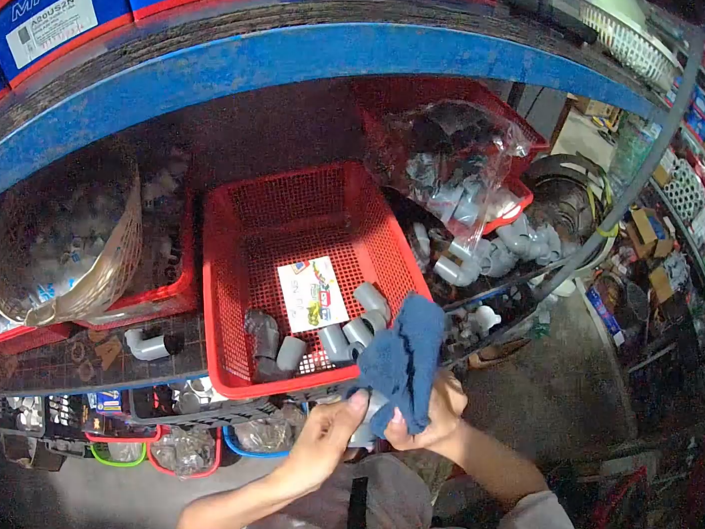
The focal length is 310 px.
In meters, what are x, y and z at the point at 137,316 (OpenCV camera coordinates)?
(-0.348, 0.087, 0.404)

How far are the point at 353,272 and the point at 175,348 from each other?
12.38 inches

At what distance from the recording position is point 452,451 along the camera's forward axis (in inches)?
9.81

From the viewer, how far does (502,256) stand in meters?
0.519

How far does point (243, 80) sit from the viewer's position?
0.378ft

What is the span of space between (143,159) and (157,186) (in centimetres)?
5.9

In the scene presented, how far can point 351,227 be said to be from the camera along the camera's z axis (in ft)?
1.811

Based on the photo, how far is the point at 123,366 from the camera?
0.375m

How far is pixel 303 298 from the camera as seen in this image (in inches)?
18.58

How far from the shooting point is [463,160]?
36.9 centimetres

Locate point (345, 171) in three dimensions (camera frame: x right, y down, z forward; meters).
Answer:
(-0.011, -0.172, 0.552)

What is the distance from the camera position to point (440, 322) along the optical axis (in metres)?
0.219

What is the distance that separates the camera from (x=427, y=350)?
0.209 meters

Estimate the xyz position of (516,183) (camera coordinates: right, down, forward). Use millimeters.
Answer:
(354, -167, 566)
